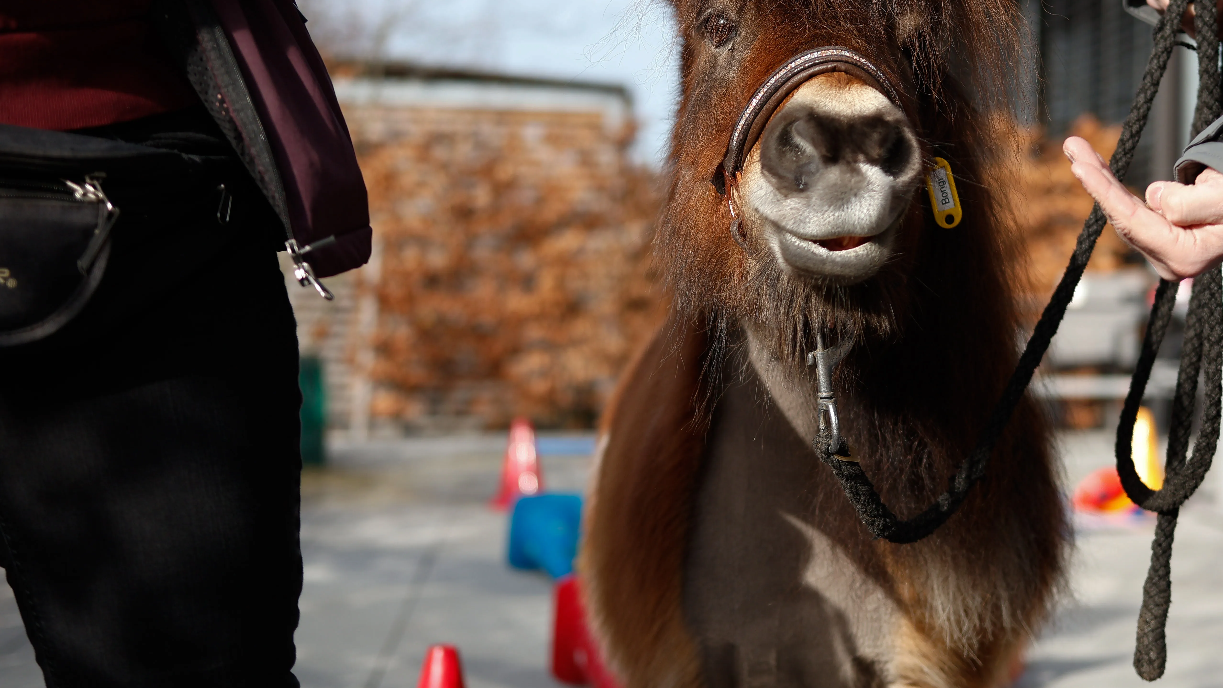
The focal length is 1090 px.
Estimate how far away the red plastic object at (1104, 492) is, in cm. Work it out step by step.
Opposite edges: (1073, 506), (1136, 506)
Physical span: about 35.9 cm
Span in pixels = 1136 - 1073 = 63 px
Depth = focal length * physical span / span in pixels = 1090 * 35.9 / 63 = 621.1 cm
